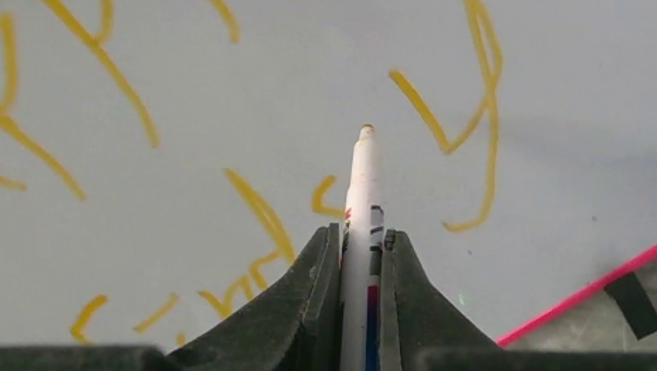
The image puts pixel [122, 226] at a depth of 24.3 centimetres.
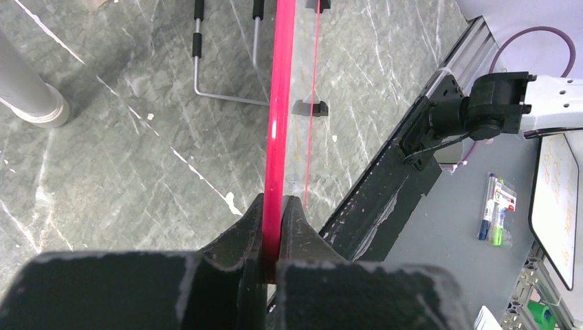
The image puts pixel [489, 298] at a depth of 62.3 centimetres.
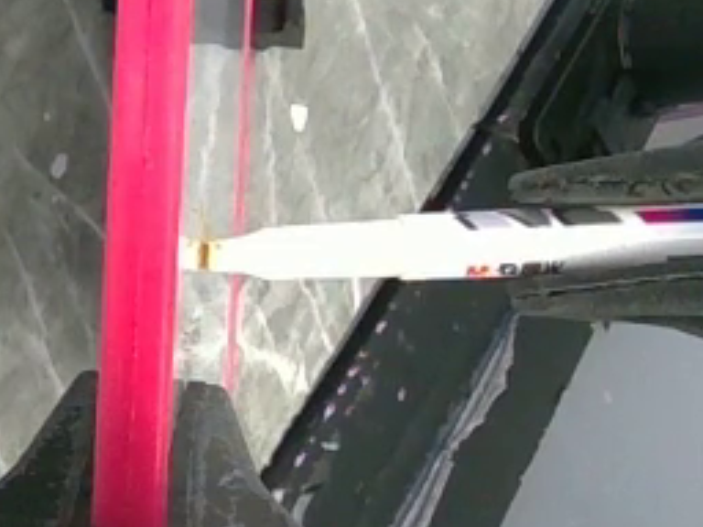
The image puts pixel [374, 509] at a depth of 46.4 centimetres.
